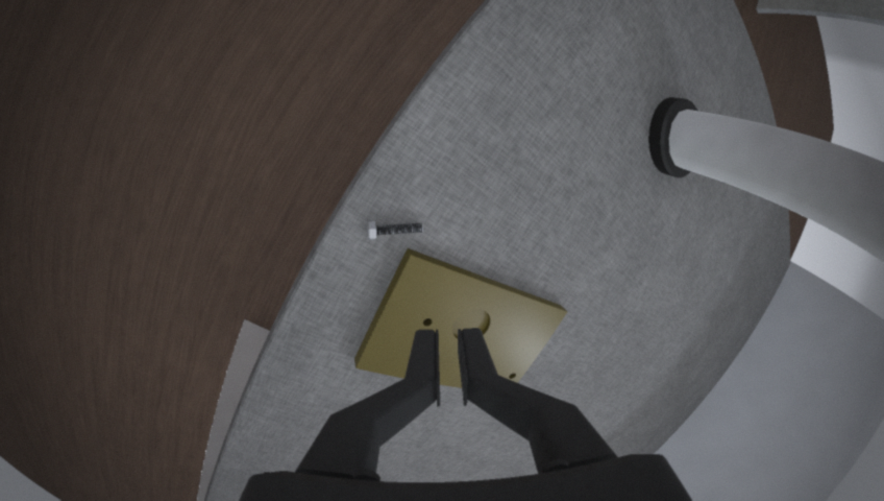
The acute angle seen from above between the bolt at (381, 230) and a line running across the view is 3°.
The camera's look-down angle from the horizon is 61°.
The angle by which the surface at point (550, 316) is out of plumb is 90°.
